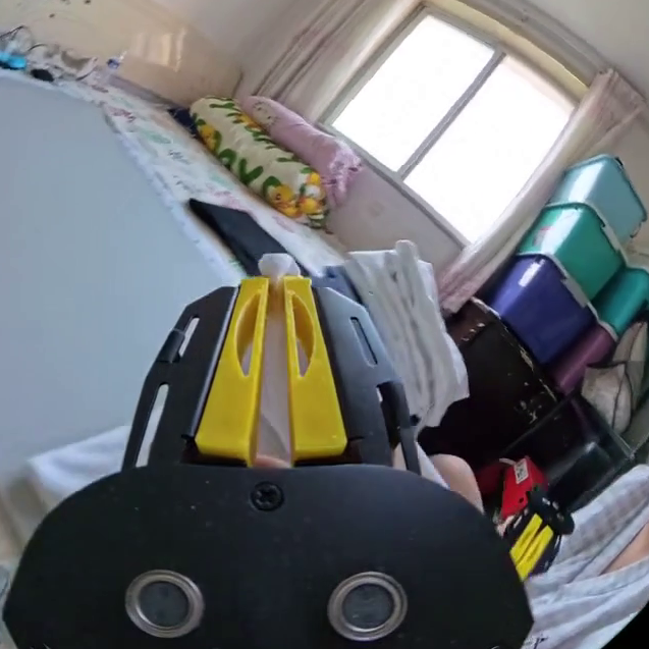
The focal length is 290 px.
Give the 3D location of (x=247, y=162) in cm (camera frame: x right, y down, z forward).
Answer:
(-40.4, -87.5, 133.9)

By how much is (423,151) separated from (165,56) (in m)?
2.140

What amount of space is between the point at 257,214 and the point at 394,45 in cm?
218.8

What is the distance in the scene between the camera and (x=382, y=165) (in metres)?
1.915

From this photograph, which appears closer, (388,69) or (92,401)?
(92,401)

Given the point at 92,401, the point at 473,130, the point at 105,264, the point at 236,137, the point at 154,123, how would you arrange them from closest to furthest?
the point at 92,401 < the point at 105,264 < the point at 154,123 < the point at 236,137 < the point at 473,130

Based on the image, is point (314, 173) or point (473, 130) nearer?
point (314, 173)

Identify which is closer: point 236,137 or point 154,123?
point 154,123

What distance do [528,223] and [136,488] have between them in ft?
6.480

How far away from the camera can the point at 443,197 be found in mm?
1915

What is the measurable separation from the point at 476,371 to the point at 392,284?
35.70 inches

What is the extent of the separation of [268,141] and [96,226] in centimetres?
142.8

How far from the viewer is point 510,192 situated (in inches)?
67.49

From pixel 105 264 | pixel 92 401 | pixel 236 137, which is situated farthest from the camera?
pixel 236 137

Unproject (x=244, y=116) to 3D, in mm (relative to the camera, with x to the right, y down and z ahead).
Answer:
(-484, -1332, 1462)

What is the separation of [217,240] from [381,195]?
5.136 ft

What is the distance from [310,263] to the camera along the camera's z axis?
45.67 inches

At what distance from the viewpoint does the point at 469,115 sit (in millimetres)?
1694

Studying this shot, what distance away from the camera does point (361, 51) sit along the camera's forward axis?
157.5cm

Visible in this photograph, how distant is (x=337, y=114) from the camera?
6.545 feet

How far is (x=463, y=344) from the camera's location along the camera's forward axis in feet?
4.225

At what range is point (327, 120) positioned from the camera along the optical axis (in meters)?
2.015

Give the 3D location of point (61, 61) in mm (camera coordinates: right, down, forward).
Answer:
(-1247, -1238, 562)
